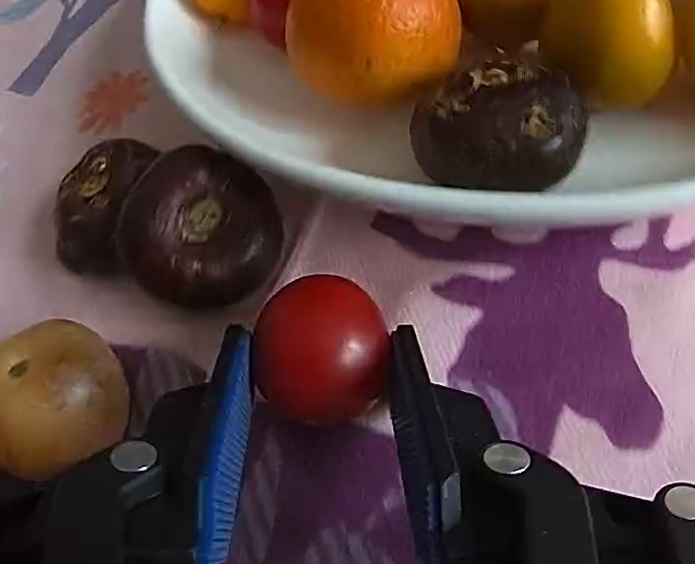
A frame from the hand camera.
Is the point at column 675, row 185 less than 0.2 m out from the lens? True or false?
true

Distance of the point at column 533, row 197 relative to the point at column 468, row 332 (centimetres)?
4.2 cm

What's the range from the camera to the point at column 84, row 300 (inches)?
6.6 in

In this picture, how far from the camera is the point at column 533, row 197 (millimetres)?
104 mm

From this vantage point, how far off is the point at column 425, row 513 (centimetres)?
7.8 cm

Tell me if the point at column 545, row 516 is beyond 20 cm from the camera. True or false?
false

